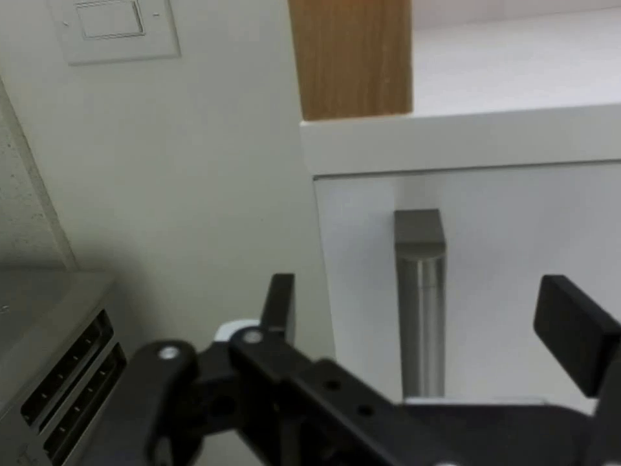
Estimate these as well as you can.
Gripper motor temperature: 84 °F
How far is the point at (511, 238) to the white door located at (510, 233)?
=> The actual distance between the point at (511, 238) and the white door located at (510, 233) is close to 2 mm.
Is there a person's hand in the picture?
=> No, there isn't.
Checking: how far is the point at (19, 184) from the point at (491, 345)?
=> The real-world distance between the point at (19, 184) and the point at (491, 345) is approximately 576 mm.
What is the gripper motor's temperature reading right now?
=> 84 °F
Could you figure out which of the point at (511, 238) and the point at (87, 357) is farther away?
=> Of the point at (511, 238) and the point at (87, 357), the camera is farther from the point at (87, 357).
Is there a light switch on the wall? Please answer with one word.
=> Yes
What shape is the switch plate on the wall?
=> The switch plate is rectangular.
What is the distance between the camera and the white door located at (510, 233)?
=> The distance between the camera and the white door located at (510, 233) comes out to 173 mm.
